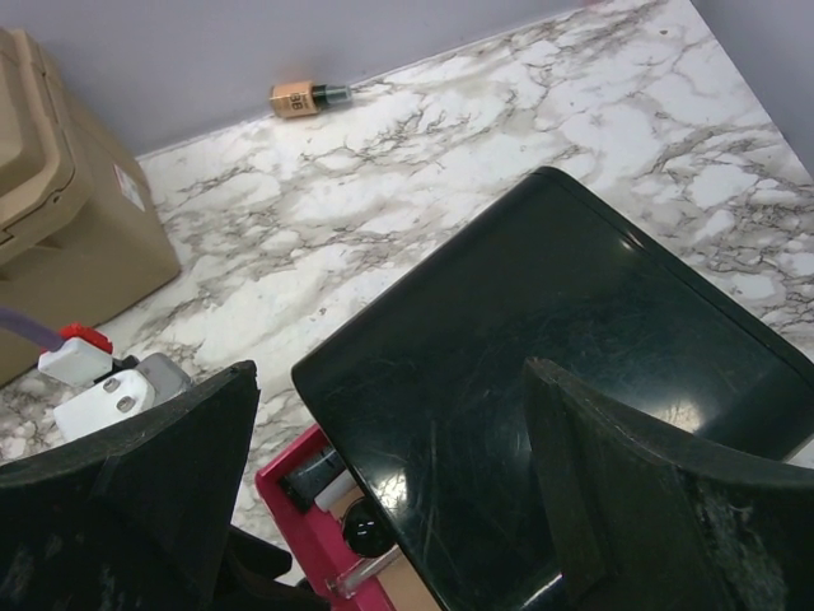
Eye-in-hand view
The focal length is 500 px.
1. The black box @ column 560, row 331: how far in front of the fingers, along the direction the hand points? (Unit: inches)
about 2.6 inches
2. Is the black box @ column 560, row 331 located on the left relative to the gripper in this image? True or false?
false
